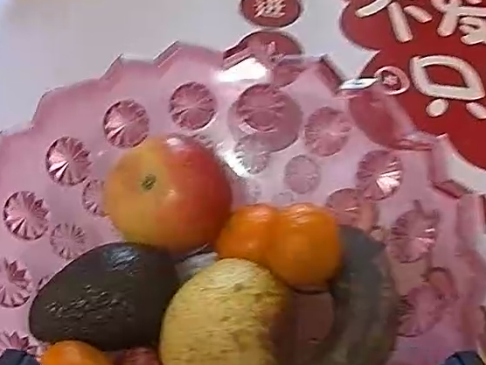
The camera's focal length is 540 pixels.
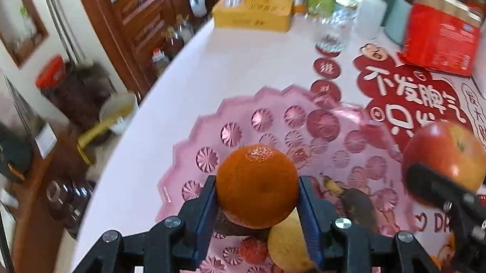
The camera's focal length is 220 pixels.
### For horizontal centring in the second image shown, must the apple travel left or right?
left

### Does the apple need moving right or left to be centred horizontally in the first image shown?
right

